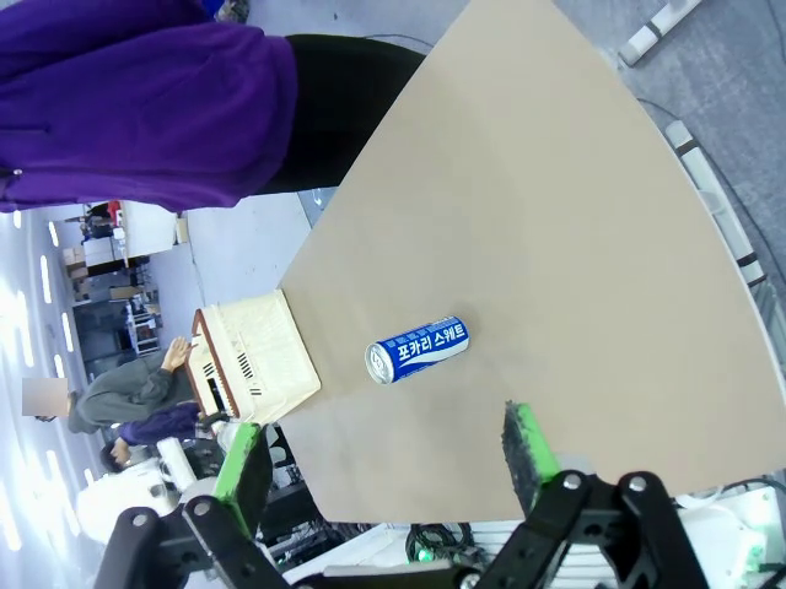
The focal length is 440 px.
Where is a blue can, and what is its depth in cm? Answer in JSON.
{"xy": [418, 350], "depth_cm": 52.1}
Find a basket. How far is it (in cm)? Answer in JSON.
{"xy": [252, 356], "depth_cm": 90.4}
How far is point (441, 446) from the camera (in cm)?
67.7
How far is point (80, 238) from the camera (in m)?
5.582
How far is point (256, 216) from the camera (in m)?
2.978
